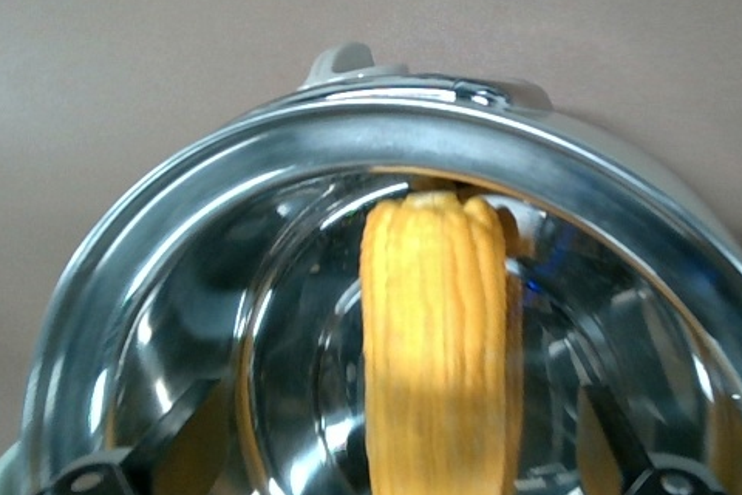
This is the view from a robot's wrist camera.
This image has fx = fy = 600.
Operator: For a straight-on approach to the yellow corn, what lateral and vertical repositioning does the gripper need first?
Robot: Right by 0.8 cm and up by 1.4 cm
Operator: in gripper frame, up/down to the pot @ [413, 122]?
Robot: Up by 7.5 cm
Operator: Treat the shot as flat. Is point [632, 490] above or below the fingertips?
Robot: Below
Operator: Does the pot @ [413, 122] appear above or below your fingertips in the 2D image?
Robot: Above
